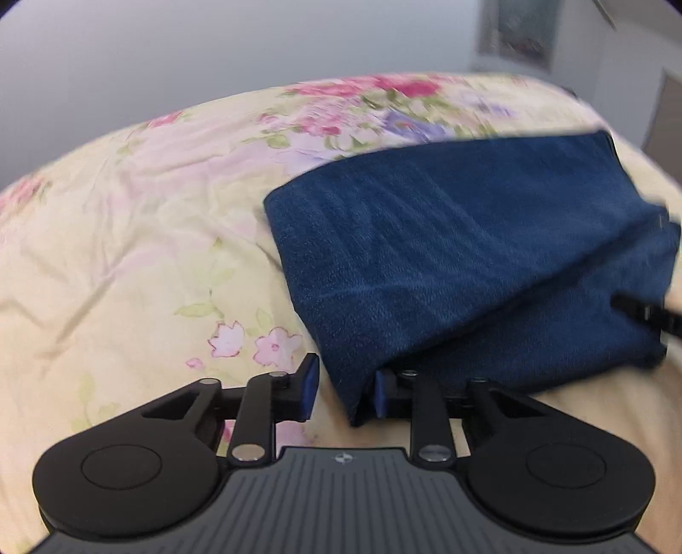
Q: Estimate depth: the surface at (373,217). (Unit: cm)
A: 23.1 centimetres
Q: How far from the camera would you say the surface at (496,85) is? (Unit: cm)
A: 54.5 centimetres
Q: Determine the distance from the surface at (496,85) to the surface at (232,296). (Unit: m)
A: 0.702 metres
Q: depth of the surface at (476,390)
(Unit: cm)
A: 8.8 centimetres
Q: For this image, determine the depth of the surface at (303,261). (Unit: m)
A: 0.212 metres
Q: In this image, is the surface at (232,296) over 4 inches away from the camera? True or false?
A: true
